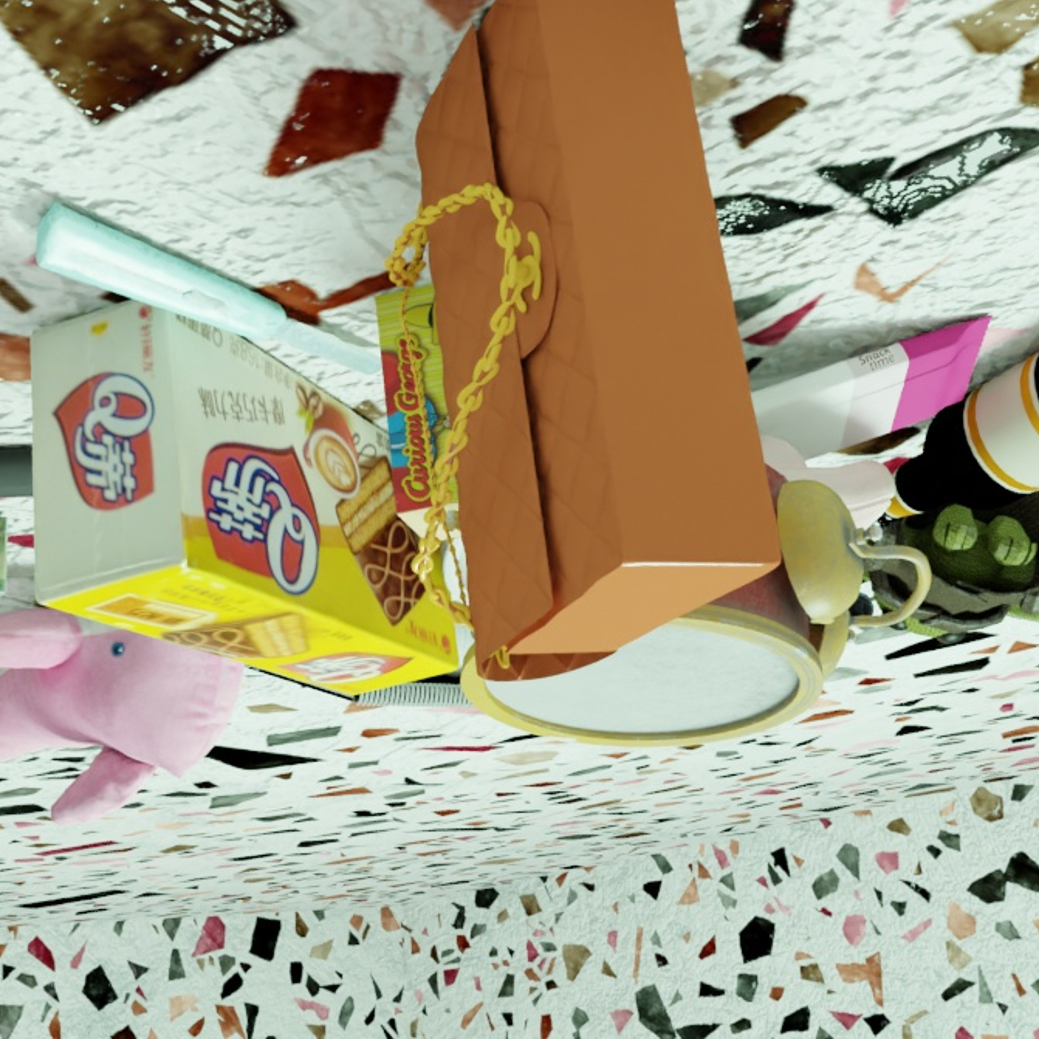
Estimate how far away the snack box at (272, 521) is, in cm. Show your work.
Opposite edges: (34, 499), (453, 624)
True size ~ 18.5 cm
Size in pixels = sqrt((453 - 34)**2 + (624 - 499)**2) = 437 px
Focal length ~ 1420 px
Depth = focal length * true size / size in pixels = 1420 * 18.5 / 437 = 60.1 cm
